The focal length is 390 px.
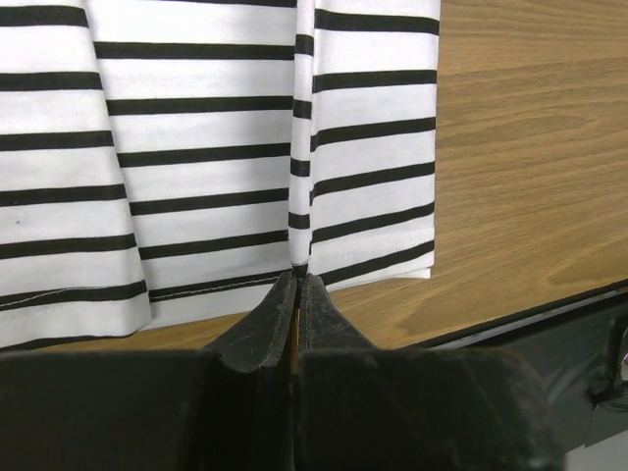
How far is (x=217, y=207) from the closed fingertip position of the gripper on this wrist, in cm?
4.7

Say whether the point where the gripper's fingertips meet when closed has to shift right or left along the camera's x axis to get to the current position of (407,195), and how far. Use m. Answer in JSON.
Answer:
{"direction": "right", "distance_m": 0.049}

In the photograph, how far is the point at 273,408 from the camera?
5.8 centimetres

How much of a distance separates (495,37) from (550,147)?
7.1cm

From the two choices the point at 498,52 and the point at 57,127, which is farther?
the point at 498,52

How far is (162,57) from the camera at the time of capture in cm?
13.7

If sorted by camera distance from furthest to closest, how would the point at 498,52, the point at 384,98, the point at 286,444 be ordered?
the point at 498,52 → the point at 384,98 → the point at 286,444

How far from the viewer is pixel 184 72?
0.140 m

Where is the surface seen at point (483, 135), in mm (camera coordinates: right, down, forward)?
(84, -53, 193)

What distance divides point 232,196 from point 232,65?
5.0 cm

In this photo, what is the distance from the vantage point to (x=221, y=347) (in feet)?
0.258

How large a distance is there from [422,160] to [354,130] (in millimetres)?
39

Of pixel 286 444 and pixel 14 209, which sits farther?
pixel 14 209

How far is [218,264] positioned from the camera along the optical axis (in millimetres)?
166

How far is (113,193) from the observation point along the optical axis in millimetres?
140

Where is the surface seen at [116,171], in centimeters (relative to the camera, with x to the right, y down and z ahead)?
(-7.3, -2.6, 13.9)

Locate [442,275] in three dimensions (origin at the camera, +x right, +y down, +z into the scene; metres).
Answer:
(0.069, 0.019, 0.211)

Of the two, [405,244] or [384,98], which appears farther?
[405,244]

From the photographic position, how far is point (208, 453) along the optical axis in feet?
0.124

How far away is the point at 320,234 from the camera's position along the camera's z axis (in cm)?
17.1

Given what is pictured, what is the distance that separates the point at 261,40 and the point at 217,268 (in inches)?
3.67

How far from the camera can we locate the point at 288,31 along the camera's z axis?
0.148 meters

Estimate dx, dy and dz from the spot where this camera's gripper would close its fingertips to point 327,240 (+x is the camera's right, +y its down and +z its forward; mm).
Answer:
(11, -16, 24)

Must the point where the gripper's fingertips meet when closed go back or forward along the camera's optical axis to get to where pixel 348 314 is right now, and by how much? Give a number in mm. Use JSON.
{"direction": "forward", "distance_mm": 49}

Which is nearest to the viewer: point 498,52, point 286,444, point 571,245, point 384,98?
point 286,444

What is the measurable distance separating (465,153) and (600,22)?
3.91 inches

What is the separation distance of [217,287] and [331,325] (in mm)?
89
